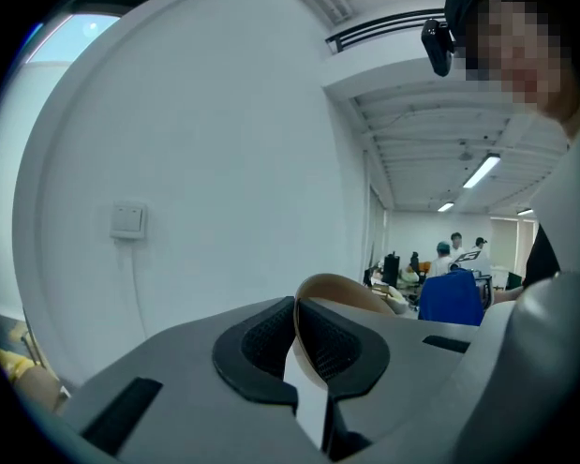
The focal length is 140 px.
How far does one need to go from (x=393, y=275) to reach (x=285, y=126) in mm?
4194

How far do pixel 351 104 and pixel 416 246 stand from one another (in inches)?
198.70

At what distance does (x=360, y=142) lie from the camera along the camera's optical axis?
1509 mm

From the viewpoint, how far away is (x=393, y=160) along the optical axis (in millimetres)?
1996

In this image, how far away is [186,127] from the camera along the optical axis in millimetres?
301

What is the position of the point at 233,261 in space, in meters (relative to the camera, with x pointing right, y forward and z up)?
(-0.190, 0.459, -0.102)

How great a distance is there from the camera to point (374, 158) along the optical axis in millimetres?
1791

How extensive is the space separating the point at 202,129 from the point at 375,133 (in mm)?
1925

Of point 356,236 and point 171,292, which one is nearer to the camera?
point 171,292

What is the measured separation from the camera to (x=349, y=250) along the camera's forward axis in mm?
1315

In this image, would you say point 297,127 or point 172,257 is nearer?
point 172,257

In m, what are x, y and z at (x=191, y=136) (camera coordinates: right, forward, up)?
(-0.288, 0.317, 0.277)

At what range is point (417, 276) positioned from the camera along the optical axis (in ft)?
9.974

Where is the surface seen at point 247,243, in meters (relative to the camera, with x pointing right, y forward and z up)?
(-0.151, 0.496, -0.041)

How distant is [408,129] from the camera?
46.92 inches

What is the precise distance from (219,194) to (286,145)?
395 millimetres

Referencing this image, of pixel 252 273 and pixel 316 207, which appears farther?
pixel 316 207

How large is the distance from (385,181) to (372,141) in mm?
1446

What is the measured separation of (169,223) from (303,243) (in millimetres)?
582

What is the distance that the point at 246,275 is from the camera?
500 mm

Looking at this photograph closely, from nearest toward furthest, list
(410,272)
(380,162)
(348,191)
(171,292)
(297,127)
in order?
(171,292) < (297,127) < (348,191) < (380,162) < (410,272)

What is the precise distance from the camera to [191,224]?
35.6 centimetres

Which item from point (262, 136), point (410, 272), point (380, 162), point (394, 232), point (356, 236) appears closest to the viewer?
point (262, 136)
